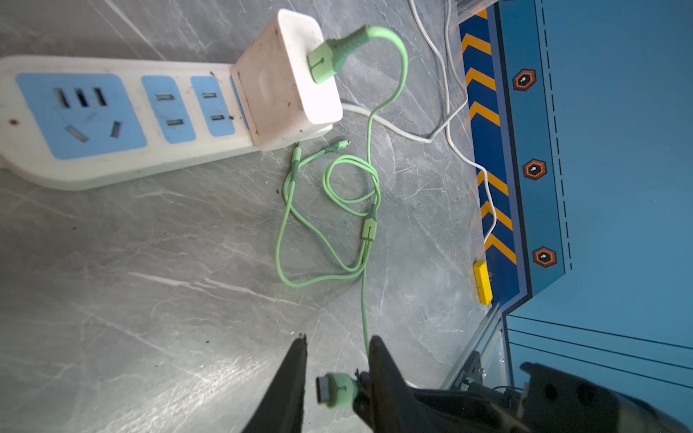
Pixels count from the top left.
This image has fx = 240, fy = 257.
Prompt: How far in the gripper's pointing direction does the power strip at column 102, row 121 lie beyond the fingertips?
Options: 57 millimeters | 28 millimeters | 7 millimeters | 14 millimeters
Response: 57 millimeters

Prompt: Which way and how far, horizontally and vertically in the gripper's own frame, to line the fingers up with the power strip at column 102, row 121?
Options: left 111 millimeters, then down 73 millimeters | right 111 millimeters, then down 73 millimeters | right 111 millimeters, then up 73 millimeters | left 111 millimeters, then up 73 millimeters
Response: left 111 millimeters, then up 73 millimeters

